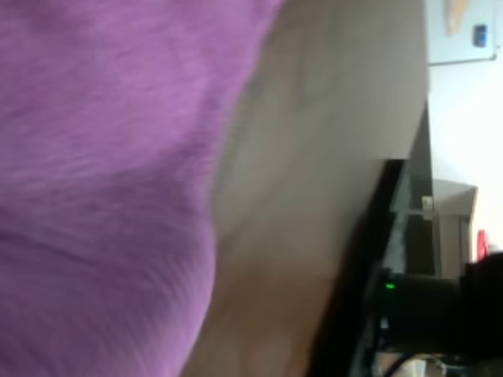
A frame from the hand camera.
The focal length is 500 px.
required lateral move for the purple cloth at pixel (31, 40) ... left
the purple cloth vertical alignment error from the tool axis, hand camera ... up: 49 mm
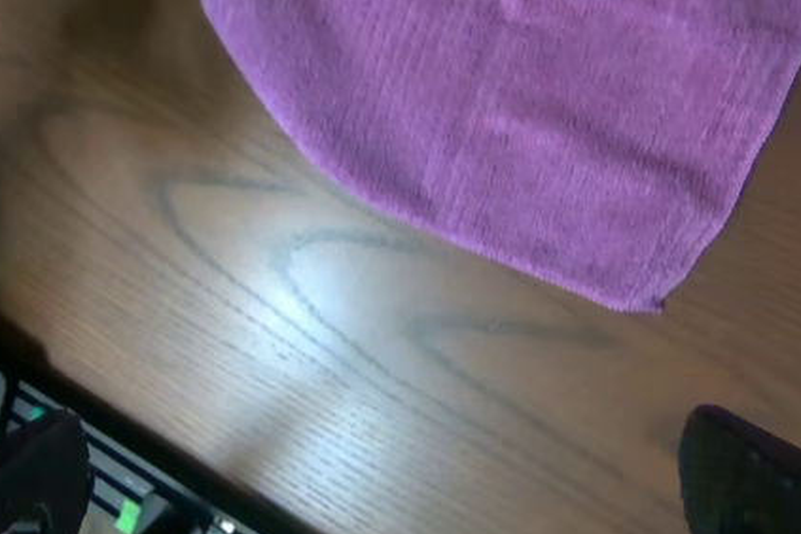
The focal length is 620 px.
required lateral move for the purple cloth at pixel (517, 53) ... right
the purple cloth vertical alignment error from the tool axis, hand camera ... up: 22 mm
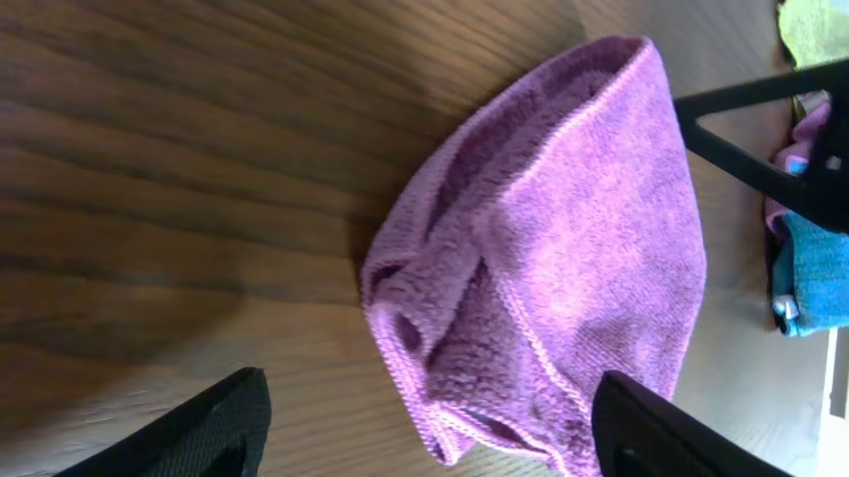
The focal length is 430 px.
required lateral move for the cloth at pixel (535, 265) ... right
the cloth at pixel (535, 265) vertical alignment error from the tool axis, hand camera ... up: 8 mm
